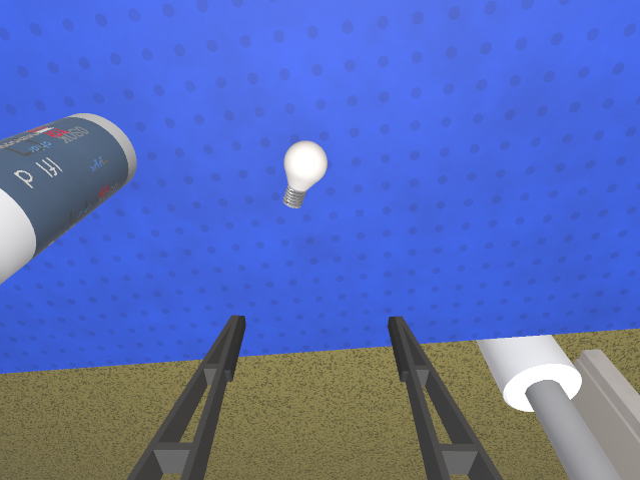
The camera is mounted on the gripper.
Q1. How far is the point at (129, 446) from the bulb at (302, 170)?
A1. 262.0 centimetres

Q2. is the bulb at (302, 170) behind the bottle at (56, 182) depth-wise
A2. yep

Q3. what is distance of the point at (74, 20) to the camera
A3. 24.7 centimetres

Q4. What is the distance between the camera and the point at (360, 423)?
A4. 202.8 centimetres

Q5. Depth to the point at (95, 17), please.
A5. 24.6 centimetres

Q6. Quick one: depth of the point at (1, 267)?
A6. 17.8 centimetres

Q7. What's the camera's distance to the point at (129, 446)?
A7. 218.6 centimetres

